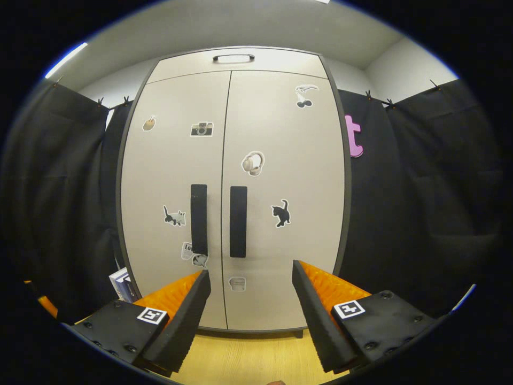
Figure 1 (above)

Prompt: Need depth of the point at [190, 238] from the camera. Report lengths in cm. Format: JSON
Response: {"answer_cm": 33.7}

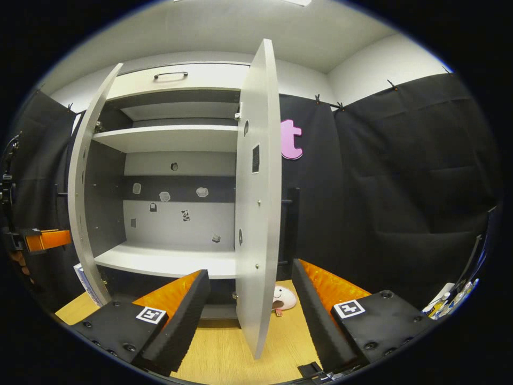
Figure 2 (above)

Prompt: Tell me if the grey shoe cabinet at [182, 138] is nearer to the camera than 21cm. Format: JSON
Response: {"answer": false}

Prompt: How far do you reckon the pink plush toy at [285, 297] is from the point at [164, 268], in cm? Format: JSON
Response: {"answer_cm": 48.2}

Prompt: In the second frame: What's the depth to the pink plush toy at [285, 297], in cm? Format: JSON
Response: {"answer_cm": 56.9}

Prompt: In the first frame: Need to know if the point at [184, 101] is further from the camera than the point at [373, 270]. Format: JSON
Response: {"answer": false}

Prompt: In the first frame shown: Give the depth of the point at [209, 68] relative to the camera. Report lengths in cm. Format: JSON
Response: {"answer_cm": 34.4}

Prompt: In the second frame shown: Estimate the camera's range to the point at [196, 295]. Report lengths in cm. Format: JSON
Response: {"answer_cm": 9.8}

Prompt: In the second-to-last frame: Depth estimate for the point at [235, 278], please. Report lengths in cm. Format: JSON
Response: {"answer_cm": 34.2}

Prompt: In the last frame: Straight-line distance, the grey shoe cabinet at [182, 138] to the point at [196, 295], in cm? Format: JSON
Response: {"answer_cm": 50.5}

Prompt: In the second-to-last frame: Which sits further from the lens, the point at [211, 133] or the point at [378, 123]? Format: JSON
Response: {"answer": "point at [378, 123]"}

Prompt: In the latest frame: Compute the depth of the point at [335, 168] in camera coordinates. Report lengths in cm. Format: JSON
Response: {"answer_cm": 94.6}

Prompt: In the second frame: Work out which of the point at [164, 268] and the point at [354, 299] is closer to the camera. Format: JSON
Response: {"answer": "point at [354, 299]"}

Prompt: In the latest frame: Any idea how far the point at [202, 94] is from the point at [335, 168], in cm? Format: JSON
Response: {"answer_cm": 83.9}

